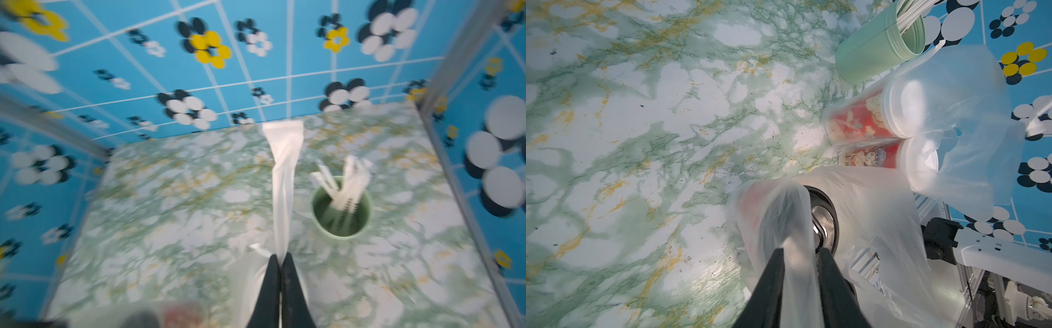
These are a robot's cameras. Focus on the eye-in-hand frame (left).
| point x=235, y=275 camera depth | 452 millimeters. |
| point x=430, y=17 camera range | 390 millimeters. |
| depth reading for point x=401, y=79 | 518 millimeters. |
| deeper object, point x=364, y=246 vs point x=323, y=132 | Point x=323, y=132. |
| spatial distance point x=219, y=51 to point x=401, y=79 | 499 millimeters. |
| 3D distance between point x=235, y=275 and point x=430, y=17 | 700 millimeters. |
| range to point x=219, y=51 | 438 millimeters. |
| camera depth of point x=120, y=38 | 405 millimeters. |
